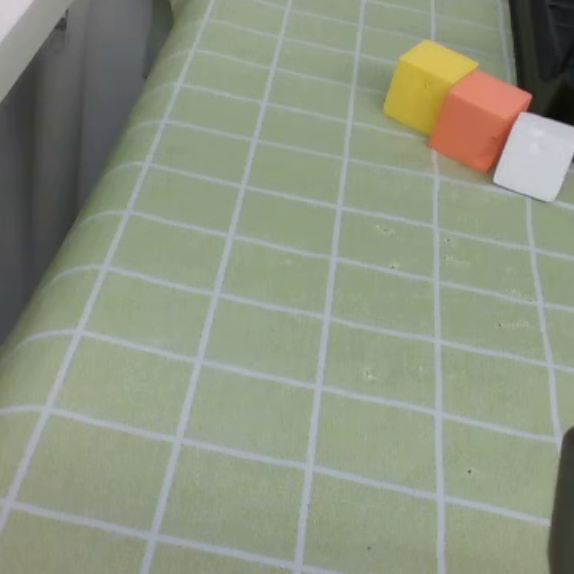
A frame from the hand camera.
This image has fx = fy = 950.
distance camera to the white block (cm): 49.9
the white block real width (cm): 3.4
